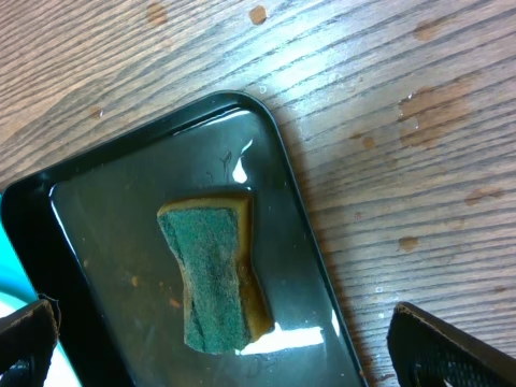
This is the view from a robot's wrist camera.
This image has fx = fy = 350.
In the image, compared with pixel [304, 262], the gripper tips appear lower.
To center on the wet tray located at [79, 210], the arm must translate left.
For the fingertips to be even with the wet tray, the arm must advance 151 mm.
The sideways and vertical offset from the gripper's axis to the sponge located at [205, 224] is 9 mm left and 29 mm down.
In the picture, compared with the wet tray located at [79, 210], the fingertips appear lower.
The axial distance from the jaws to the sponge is 102 mm.
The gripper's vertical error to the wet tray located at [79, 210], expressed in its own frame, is 45 mm down.
